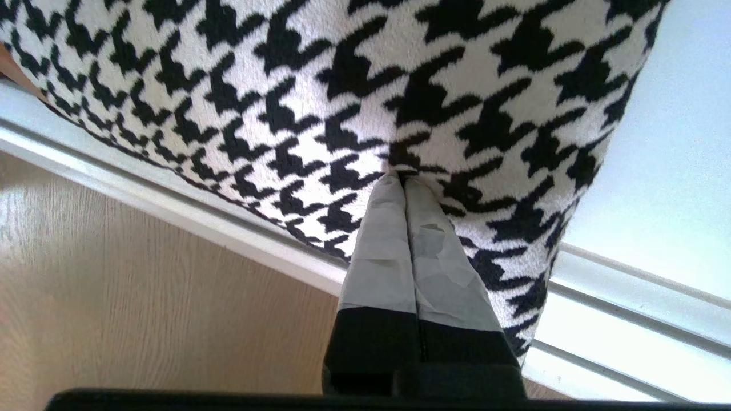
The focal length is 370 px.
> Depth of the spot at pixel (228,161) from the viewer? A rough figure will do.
roughly 0.19 metres
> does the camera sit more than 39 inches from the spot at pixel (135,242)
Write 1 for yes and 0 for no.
0
